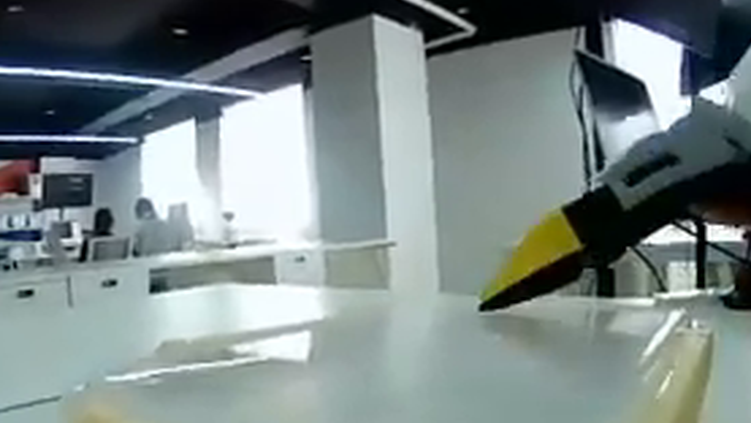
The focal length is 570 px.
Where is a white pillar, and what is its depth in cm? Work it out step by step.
Position in the image: (370, 63)
Opposite edges: (312, 157), (431, 151)
Span in the image = sqrt((431 - 312)^2 + (157 - 151)^2) = 119 px
Actual span: about 99.0 cm
Depth = focal length * actual span / span in the image = 570 * 99.0 / 119 = 474.2 cm
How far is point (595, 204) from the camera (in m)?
0.216
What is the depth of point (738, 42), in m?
1.315
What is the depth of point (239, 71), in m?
5.279
